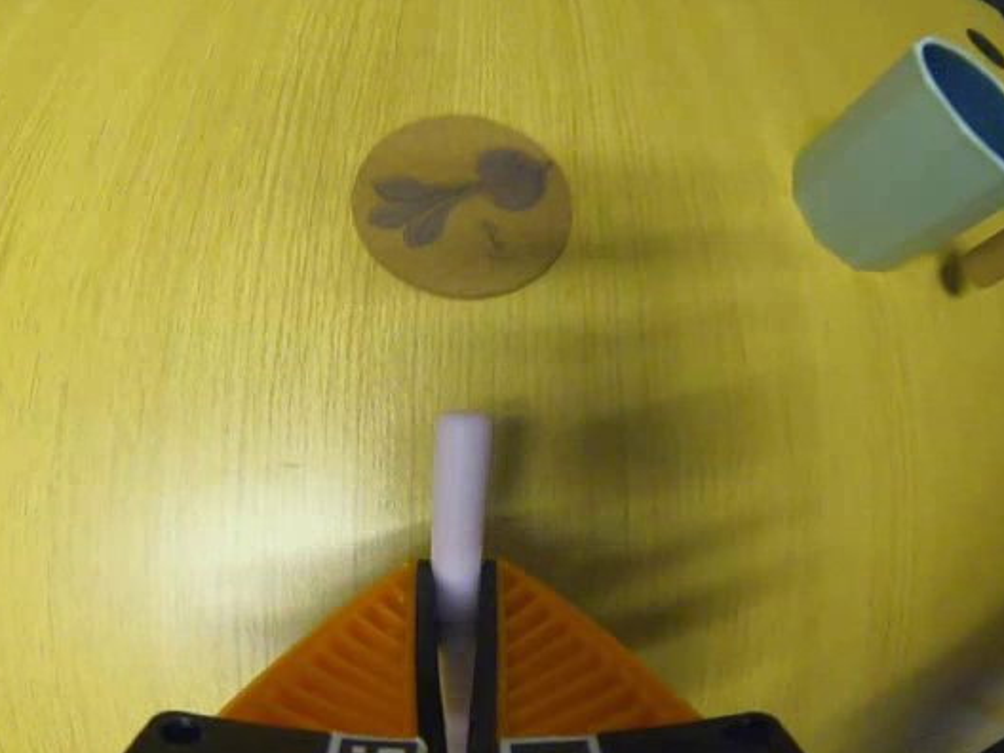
Q: How must the brown flower-printed coaster located at (461,206) translate in the camera frame (left/right, up/down, forward/back) to arrive where the pale green mug located at (913,166) is? Use cm.
A: right 15.8 centimeters, up 1.7 centimeters, back 4.1 centimeters
Q: In the robot's view, is the brown flower-printed coaster located at (461,206) narrower than 14 centimeters? Yes or no?
A: yes
